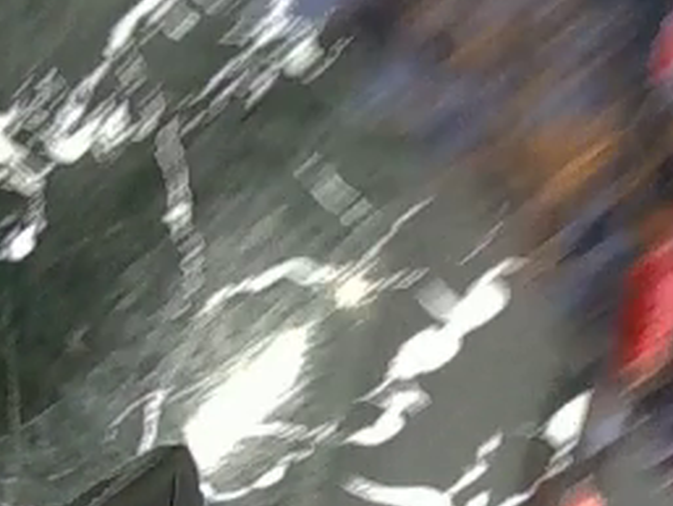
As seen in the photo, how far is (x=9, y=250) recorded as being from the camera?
0.675ft

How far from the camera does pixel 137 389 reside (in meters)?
0.224

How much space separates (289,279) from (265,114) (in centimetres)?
3.5

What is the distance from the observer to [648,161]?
15.9cm

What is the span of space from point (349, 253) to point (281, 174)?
1.9 cm

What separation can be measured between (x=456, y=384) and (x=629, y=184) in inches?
2.30

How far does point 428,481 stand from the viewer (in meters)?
0.222

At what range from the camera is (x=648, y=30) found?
0.145 m

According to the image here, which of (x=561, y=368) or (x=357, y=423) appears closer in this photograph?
(x=561, y=368)

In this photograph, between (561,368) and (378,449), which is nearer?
(561,368)

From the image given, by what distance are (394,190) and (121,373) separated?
0.262 ft

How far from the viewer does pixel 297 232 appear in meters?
0.186

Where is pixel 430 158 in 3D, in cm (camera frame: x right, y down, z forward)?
(1.6, -1.5, 16.9)

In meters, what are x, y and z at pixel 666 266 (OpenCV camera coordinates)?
(0.056, 0.002, 0.170)

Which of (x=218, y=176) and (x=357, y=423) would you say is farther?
(x=357, y=423)

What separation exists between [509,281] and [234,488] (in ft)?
0.307

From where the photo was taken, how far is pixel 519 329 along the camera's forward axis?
0.188 metres

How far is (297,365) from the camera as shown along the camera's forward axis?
0.208m

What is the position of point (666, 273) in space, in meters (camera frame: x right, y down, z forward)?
(0.057, 0.003, 0.172)

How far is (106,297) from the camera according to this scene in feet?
0.683

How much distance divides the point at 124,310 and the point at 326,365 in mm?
41
